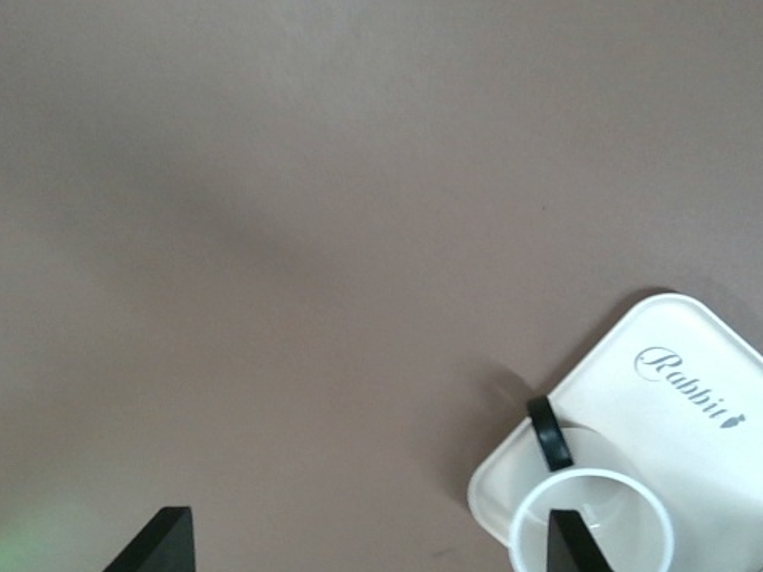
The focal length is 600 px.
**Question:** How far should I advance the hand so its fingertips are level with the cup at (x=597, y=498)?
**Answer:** 10.4 in

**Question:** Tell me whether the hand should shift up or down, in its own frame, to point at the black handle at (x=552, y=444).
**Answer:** Down

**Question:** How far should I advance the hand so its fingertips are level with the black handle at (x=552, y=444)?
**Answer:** 7.8 in

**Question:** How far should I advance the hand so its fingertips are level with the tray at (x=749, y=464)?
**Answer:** 10.0 in

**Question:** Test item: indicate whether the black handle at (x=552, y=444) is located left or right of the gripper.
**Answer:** Right

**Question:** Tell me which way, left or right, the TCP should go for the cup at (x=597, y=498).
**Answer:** Right

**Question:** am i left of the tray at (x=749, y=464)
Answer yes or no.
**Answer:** Yes

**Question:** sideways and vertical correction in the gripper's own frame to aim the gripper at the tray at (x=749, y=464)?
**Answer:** 9.9 in to the right and 2.6 in down

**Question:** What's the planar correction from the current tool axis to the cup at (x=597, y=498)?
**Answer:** 5.8 in to the right and 3.7 in down

